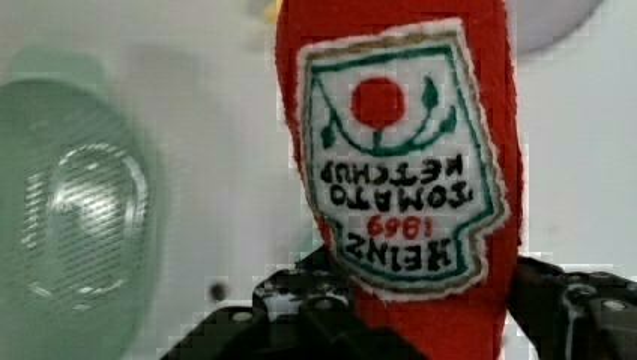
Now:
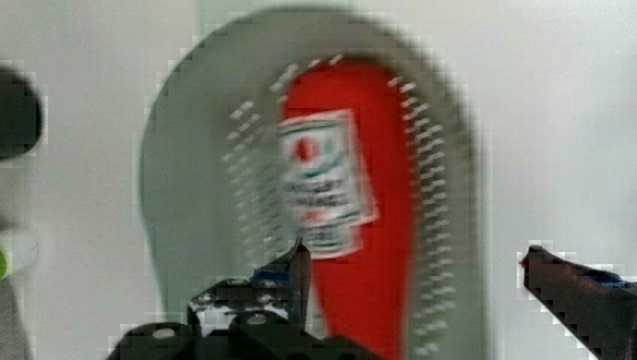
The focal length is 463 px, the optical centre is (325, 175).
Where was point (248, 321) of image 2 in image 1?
on the gripper
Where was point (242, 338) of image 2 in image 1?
on the gripper
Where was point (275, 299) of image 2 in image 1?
on the gripper
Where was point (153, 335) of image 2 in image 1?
on the gripper
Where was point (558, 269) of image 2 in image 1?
on the gripper
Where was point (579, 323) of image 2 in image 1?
on the gripper
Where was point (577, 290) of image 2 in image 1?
on the gripper
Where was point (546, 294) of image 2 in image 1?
on the gripper
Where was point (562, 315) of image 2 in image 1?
on the gripper
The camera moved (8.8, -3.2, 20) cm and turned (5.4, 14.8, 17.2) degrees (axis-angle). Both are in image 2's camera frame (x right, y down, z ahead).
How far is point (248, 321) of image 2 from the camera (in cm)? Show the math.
In image 1: it moves with the camera, so can't triangulate
Estimated depth ≈ 10.2 cm
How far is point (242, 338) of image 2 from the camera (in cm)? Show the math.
In image 1: it moves with the camera, so can't triangulate
Estimated depth ≈ 9.8 cm
